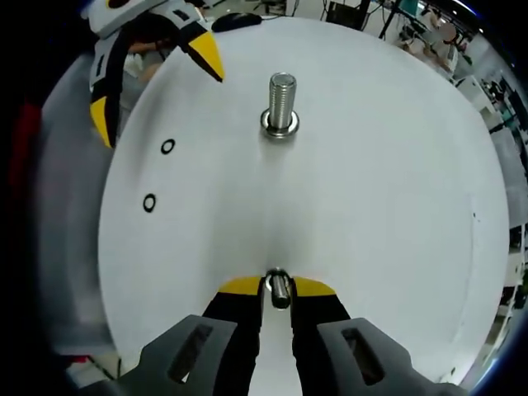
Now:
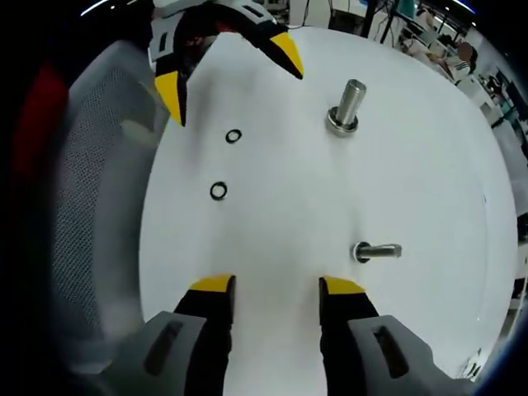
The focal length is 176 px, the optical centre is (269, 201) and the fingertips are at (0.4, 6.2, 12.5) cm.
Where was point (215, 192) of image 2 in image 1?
[147, 204]
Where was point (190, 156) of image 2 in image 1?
[133, 168]
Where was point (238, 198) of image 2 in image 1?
[167, 209]
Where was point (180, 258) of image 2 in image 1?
[124, 264]
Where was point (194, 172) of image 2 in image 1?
[134, 184]
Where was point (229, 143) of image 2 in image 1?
[163, 153]
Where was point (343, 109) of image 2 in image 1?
[276, 111]
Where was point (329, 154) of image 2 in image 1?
[263, 161]
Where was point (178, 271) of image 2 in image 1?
[123, 275]
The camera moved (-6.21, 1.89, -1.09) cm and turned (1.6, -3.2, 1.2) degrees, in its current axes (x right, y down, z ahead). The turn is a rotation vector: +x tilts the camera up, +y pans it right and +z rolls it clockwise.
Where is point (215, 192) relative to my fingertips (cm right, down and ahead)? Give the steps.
In image 1: (147, 204)
Lens distortion: too large to triangulate
Depth by eye: about 16.3 cm
Right of the camera: about -5.2 cm
Down from the camera: about -0.9 cm
From the fingertips = (right, down, depth) - fingertips = (-5.2, -0.9, 16.3) - (0.4, 6.2, 12.5) = (-5.6, -7.1, 3.8) cm
Would closing now pinch that exact spot? no
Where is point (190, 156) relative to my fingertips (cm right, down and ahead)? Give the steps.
In image 1: (133, 168)
Lens distortion: too large to triangulate
Depth by eye: about 17.7 cm
Right of the camera: about -8.9 cm
Down from the camera: about -5.1 cm
From the fingertips = (right, down, depth) - fingertips = (-8.9, -5.1, 17.7) - (0.4, 6.2, 12.5) = (-9.3, -11.3, 5.2) cm
Would closing now pinch that exact spot? no
